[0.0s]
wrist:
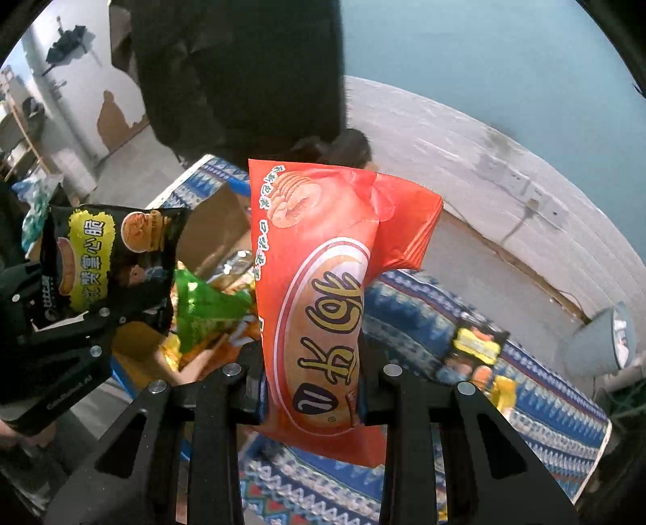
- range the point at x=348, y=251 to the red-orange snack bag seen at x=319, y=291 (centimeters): 1.4
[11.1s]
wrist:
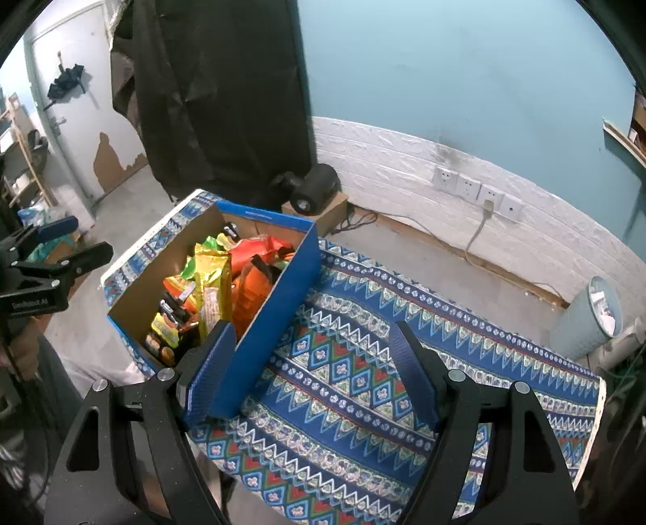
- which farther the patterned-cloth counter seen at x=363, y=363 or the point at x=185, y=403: patterned-cloth counter seen at x=363, y=363
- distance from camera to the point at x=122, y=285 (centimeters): 47.6
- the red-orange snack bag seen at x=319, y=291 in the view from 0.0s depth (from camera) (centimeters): 7.1
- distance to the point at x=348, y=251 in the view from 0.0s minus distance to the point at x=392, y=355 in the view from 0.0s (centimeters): -20.9
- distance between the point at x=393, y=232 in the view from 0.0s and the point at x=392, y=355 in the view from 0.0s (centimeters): 24.6
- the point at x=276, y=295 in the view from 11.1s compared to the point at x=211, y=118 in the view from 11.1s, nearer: point at x=276, y=295 in the view from 11.1s
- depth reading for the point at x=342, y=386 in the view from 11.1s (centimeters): 31.1
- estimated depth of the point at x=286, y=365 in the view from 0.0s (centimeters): 7.3
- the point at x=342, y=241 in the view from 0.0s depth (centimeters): 7.0
